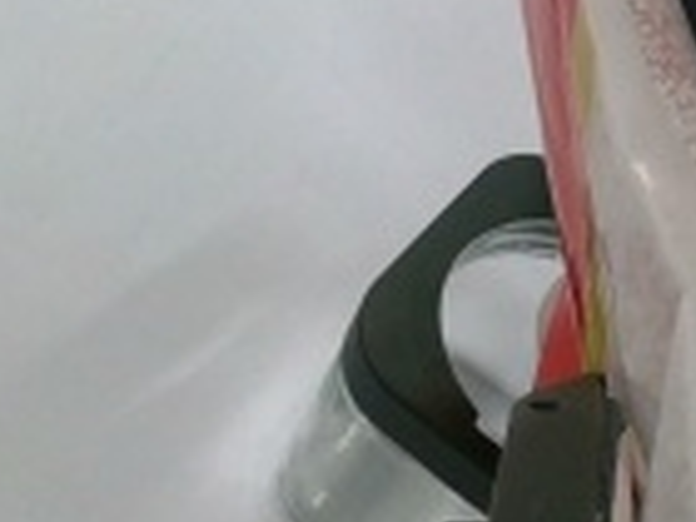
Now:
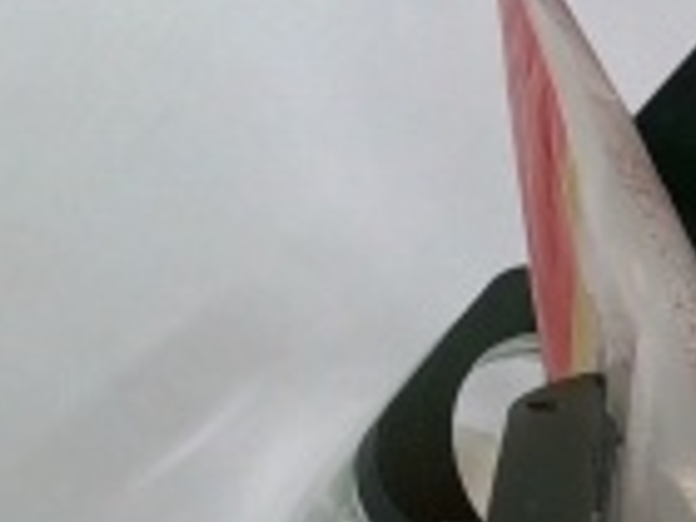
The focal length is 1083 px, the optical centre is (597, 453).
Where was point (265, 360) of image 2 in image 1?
[274, 282]
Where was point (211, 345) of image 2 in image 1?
[218, 266]
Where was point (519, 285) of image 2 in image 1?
[515, 173]
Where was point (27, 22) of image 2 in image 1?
out of view
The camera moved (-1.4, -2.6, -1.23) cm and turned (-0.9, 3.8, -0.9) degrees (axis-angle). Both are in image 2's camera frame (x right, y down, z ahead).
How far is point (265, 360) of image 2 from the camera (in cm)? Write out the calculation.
Match in image 1: (274, 282)
Lens distortion: small
With the camera's turn undone = (274, 282) rotated by (0.9, -3.8, 0.9) degrees = (196, 255)
Shift in y = 255 - 360 = -105 px
Pixels from centre = 255 - 453 = -198 px
Depth = (focal length × move down - pixels from centre × move ahead) / shift = (1083 × (-2.6) - (-198) × (-1.23)) / (-105) = (-2815.8 - 243.54) / (-105) = -3059.34 / (-105) = 29.1 cm
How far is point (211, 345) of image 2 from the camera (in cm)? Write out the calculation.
Match in image 1: (218, 266)
Lens distortion: small
With the camera's turn undone = (218, 266) rotated by (0.9, -3.8, 0.9) degrees = (137, 237)
Shift in y = 237 - 345 = -108 px
Pixels from centre = 237 - 453 = -216 px
Depth = (focal length × move down - pixels from centre × move ahead) / shift = (1083 × (-2.6) - (-216) × (-1.23)) / (-108) = (-2815.8 - 265.68) / (-108) = -3081.48 / (-108) = 28.5 cm
